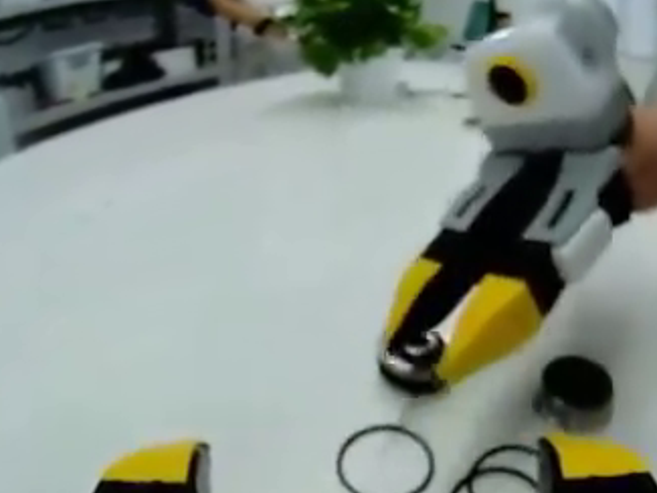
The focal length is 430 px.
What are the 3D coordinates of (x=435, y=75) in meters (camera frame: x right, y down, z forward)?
(0.350, -0.572, 1.322)

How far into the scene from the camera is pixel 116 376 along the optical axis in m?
0.23

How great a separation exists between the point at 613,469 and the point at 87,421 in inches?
9.49

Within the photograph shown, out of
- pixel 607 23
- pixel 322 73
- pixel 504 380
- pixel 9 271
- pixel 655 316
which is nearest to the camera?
pixel 607 23

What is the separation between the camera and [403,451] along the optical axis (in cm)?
18.3

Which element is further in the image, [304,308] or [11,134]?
[11,134]

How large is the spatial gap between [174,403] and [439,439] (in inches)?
5.52

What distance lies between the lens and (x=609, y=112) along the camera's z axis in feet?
0.55

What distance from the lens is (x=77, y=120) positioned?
7.360ft

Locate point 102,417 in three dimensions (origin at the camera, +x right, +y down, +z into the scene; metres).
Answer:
(-0.128, 0.094, 0.203)

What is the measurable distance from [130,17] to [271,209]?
262.6 cm

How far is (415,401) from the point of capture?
21.0 centimetres

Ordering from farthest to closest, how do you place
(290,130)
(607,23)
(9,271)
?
(290,130), (9,271), (607,23)

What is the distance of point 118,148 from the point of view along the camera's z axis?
2.338 feet

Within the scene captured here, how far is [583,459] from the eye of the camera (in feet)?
0.26

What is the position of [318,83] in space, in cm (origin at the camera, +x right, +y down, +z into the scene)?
(-3.6, -48.8, 122.9)

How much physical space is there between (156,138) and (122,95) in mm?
1675

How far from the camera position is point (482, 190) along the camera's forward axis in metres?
0.22

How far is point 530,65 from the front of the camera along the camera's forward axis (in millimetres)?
172

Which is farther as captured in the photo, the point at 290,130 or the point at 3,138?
the point at 3,138

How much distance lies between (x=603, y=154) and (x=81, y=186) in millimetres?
613

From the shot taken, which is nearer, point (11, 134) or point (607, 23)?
point (607, 23)

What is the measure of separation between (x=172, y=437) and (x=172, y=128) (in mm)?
749
